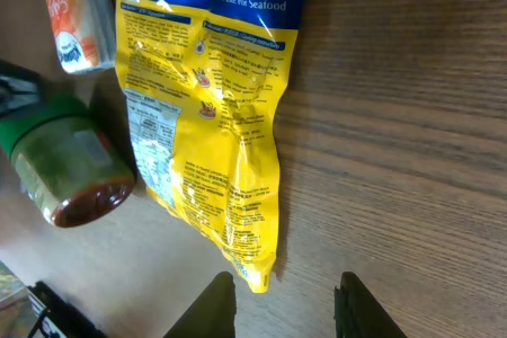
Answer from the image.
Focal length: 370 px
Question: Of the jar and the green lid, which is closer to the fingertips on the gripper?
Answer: The jar.

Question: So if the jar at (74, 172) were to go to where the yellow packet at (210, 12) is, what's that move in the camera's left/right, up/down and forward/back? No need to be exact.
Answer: Right 0.11 m; up 0.08 m; back 0.08 m.

